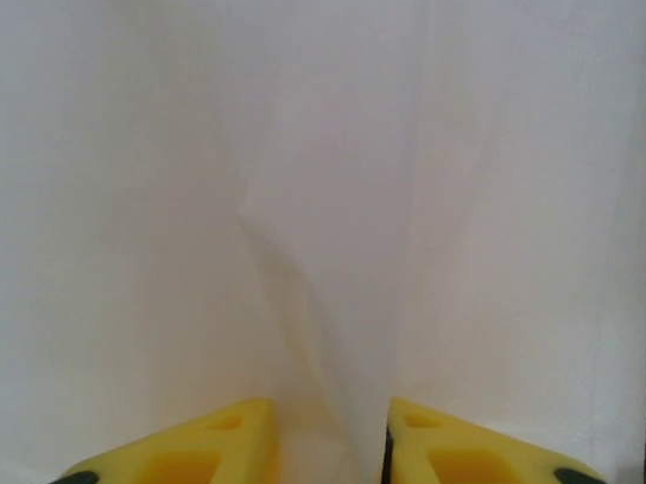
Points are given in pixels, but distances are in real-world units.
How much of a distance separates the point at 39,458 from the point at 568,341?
0.107 m

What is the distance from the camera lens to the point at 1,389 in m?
0.084

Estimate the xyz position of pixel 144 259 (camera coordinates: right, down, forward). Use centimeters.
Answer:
(-3.2, 0.3, 8.3)

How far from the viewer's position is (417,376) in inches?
3.62

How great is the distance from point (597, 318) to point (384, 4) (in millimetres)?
76

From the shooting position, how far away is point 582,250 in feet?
0.313

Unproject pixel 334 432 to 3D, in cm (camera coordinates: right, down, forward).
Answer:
(0.2, 3.6, 8.7)

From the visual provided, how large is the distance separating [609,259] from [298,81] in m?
0.073

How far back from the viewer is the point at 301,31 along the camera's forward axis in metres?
0.081

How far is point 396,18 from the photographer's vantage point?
3.24 inches

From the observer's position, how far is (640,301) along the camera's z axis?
10.0 cm

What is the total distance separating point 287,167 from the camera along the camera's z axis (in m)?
0.082

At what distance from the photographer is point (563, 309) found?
0.316ft

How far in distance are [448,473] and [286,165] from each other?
0.185 feet

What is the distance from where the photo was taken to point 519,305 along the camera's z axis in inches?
3.75

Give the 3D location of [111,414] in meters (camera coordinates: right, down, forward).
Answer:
(-0.040, 0.032, 0.086)

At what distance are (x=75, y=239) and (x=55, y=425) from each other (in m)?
0.036

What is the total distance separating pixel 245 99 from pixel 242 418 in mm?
55
